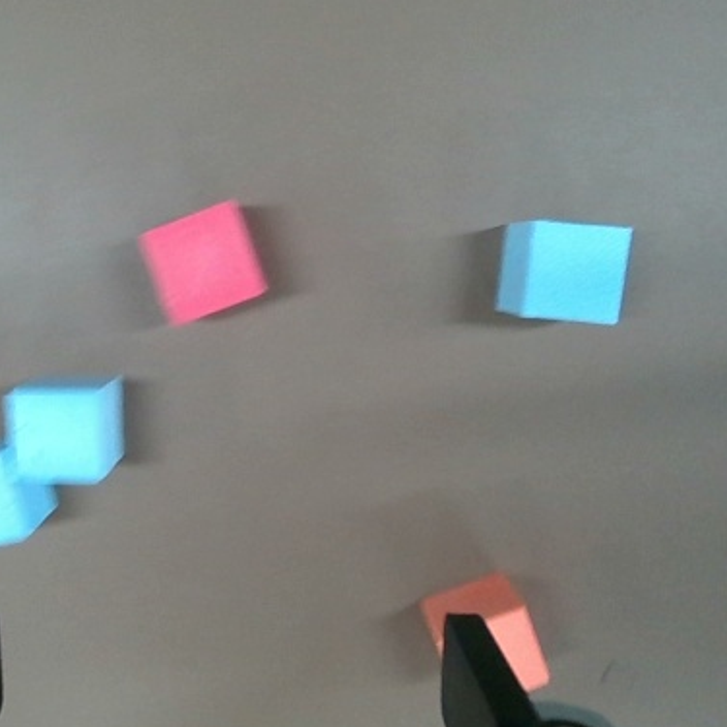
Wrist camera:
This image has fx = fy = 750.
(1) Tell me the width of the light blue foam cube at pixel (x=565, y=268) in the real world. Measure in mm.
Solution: About 77 mm.
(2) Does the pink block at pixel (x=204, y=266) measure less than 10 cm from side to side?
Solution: Yes.
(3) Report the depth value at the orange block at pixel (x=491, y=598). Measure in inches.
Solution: About 20.9 in.
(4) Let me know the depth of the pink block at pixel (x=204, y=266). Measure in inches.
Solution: About 18.4 in.
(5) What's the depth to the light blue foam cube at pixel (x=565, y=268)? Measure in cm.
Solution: About 46.2 cm.
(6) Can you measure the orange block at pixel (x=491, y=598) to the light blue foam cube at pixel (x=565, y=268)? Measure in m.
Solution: About 0.236 m.
